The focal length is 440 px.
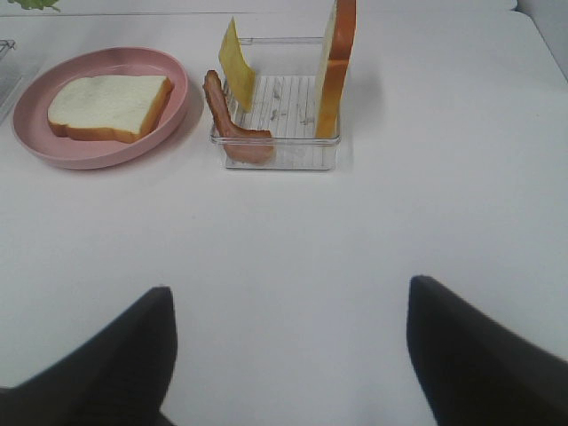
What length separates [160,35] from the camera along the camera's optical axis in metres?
0.664

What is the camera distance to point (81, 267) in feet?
1.353

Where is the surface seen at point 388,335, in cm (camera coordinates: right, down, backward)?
(8.3, 11.1, -35.4)

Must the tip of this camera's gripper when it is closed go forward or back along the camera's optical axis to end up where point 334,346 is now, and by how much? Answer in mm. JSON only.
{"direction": "forward", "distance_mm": 234}

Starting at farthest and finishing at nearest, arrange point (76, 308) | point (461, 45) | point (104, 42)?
point (104, 42) → point (461, 45) → point (76, 308)

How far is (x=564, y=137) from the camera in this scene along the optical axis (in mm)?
486

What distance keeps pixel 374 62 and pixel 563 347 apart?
0.397 meters

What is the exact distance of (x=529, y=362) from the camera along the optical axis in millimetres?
76

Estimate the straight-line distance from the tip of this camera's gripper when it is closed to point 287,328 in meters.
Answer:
0.255

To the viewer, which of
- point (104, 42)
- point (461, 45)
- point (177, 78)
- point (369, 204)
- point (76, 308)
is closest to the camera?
point (76, 308)

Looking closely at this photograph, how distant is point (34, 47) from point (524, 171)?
0.677 metres

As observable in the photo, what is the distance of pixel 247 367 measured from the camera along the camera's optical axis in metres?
0.344

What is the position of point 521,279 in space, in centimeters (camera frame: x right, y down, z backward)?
(20.1, 7.0, -38.0)

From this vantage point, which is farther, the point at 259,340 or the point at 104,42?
the point at 104,42

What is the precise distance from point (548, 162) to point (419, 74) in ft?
0.628

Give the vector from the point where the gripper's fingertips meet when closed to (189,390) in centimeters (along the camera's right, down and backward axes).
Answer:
(-7.6, 10.7, -22.0)

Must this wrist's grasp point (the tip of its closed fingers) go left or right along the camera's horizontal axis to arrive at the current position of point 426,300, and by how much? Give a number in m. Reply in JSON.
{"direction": "right", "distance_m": 0.029}

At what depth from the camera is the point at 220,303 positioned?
38.0cm

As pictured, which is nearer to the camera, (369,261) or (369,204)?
(369,261)

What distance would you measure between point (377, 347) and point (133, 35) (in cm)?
56.7

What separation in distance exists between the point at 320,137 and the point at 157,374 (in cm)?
39.7

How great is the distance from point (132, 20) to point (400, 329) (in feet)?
1.989

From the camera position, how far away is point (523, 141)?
48.6 cm

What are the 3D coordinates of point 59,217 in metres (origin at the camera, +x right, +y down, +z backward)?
(-0.227, 0.022, -0.452)

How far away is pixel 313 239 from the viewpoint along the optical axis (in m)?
0.418

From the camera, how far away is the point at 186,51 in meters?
0.636

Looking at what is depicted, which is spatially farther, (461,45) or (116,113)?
(461,45)
